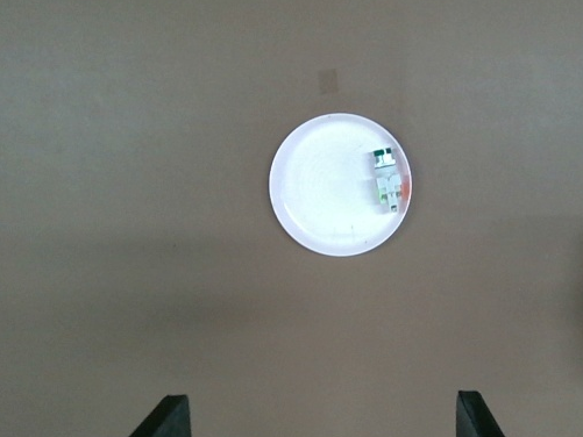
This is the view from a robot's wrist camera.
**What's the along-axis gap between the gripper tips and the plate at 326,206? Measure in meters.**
Roughly 0.445 m.

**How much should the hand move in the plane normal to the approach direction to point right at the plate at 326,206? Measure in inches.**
Left: 1.1 in; up: 2.3 in.

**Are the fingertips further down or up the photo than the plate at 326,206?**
Down.

